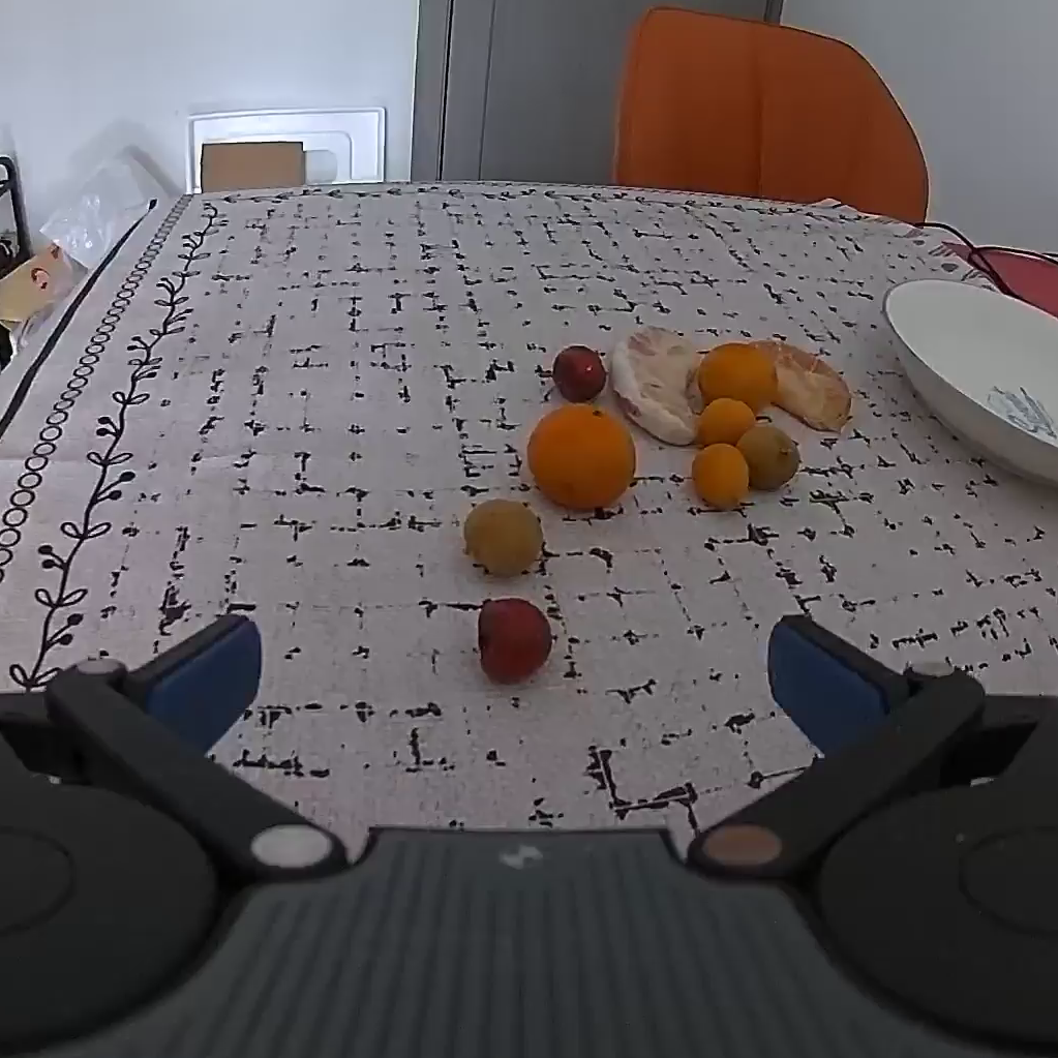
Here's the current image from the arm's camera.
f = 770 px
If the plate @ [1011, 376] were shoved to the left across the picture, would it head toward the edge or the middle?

the middle

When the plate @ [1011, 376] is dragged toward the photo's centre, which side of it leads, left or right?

left

